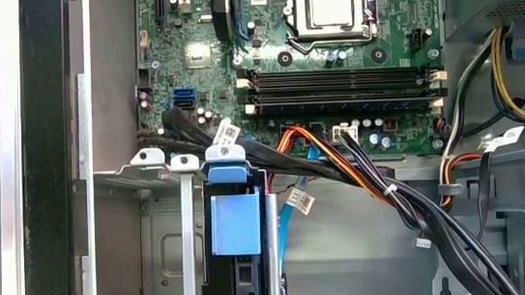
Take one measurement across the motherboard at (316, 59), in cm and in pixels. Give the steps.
Physical size: about 24.3 cm
Edges: (138, 59), (442, 59)
Size in the image = 442 - 138 = 304 px
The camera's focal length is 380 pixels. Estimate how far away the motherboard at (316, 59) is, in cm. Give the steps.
Depth = focal length * physical size / size in the image = 380 * 24.3 / 304 = 30.4 cm
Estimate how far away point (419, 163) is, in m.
0.310
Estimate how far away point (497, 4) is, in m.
0.256
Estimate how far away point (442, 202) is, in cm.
28.3
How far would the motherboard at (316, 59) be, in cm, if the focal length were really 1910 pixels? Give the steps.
Depth = focal length * physical size / size in the image = 1910 * 24.3 / 304 = 152.7 cm
